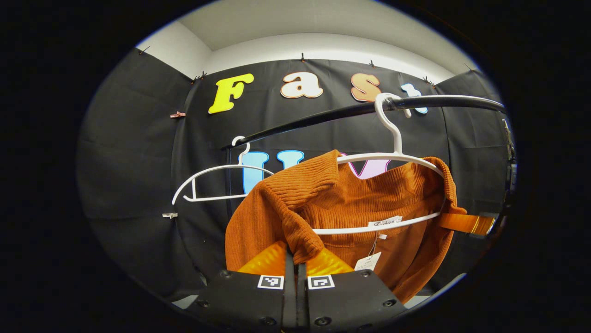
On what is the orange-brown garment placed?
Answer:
On a white hanger
Which is farther away in this picture, the rail seen at x=323, y=118 or the spot at x=371, y=68?
Answer:
The spot at x=371, y=68
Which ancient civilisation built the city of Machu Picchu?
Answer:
The Inca civilisation
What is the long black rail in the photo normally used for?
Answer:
It is normally used for hanging clothes.
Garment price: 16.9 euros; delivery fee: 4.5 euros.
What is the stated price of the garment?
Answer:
16.9 euros
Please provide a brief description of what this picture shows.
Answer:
A robotic gripper is holding an orange-brown ribbed garment on a white hanger, with another white hanger on a black rail and colourful letters on a dark backdrop behind.
How far does the spot at x=271, y=81 sit from the spot at x=371, y=68?
Answer:
71.8 cm
